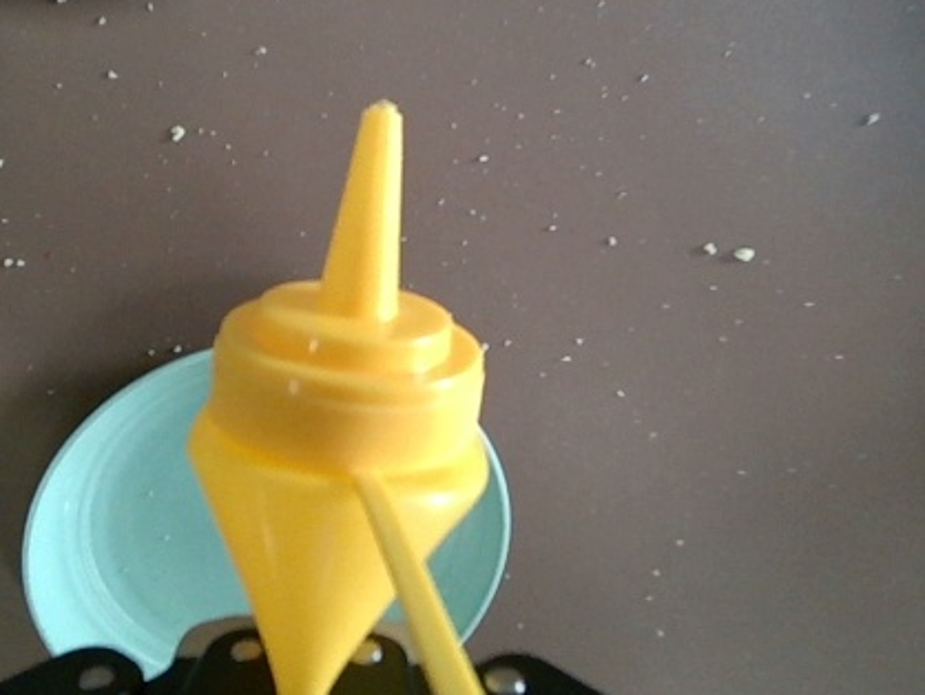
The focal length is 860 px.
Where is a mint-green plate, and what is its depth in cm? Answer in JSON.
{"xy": [129, 565], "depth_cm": 36.2}
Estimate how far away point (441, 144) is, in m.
0.332
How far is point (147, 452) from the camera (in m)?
0.342
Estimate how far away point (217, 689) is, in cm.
10.8
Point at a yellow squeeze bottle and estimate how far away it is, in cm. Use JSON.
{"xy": [335, 437], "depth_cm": 10.6}
